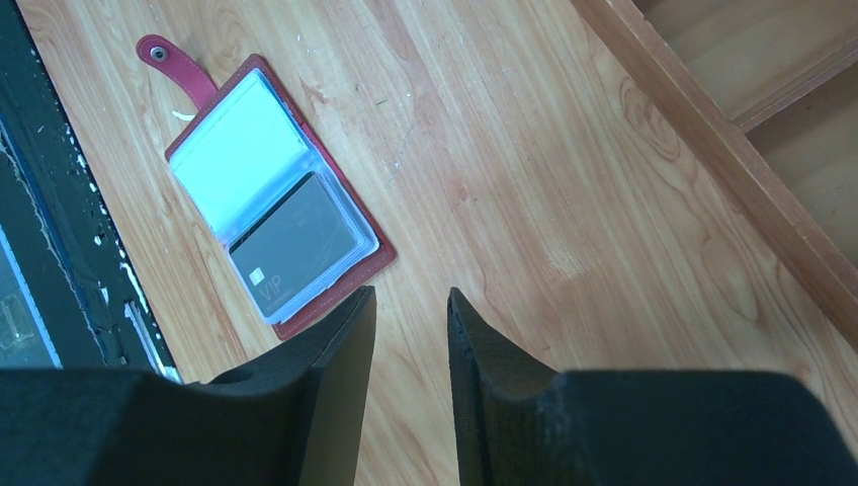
Prompt: Along the gripper's pointing direction, how far is the fingertip plane from the card holder near 293,225?
Response: 9.8 cm

Prompt: How far do I need to slide sideways to line up with the card holder near 293,225?
Response: left by 7.5 cm

